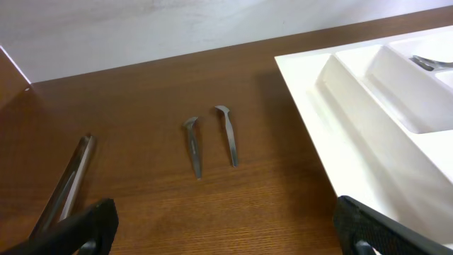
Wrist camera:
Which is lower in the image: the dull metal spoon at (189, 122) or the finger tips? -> In the image, the finger tips appear lower than the dull metal spoon at (189, 122).
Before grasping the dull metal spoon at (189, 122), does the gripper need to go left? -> yes
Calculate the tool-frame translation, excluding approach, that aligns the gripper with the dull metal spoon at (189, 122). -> Move the gripper 6.2 cm left and 8.5 cm down.
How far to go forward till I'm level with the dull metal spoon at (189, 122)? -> Looks like 27.0 cm.
